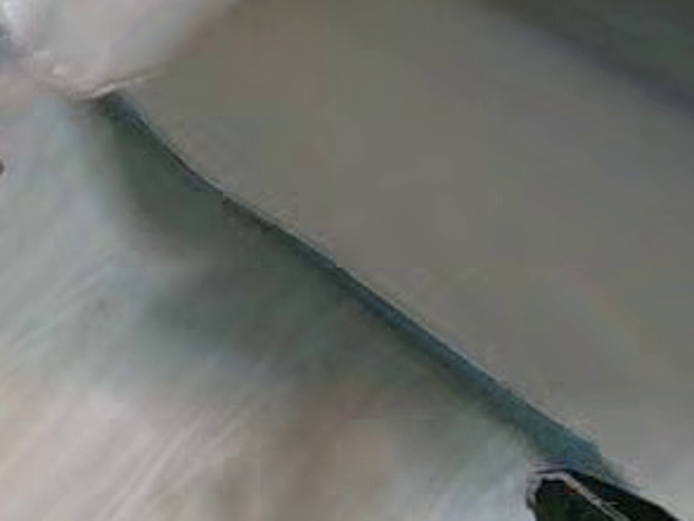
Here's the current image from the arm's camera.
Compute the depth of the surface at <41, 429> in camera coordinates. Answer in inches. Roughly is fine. About 29 in.
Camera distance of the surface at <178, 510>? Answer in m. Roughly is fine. About 0.70 m.
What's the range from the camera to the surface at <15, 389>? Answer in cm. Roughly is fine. About 75 cm.
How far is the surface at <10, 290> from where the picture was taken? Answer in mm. About 800 mm.
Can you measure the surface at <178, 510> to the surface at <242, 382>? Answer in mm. About 112 mm.
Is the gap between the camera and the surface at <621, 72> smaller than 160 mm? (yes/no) No.
